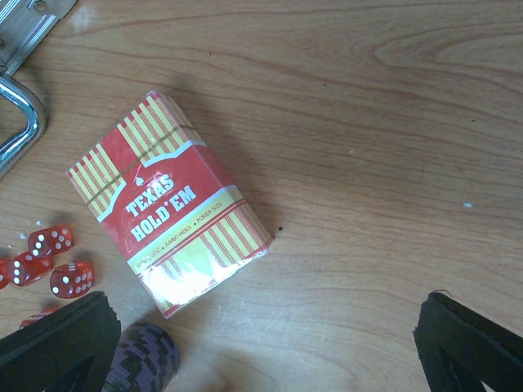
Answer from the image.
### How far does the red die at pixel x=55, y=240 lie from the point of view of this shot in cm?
Approx. 18 cm

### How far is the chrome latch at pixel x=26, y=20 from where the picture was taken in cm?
Approx. 16 cm

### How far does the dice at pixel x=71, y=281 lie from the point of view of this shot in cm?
Approx. 17 cm

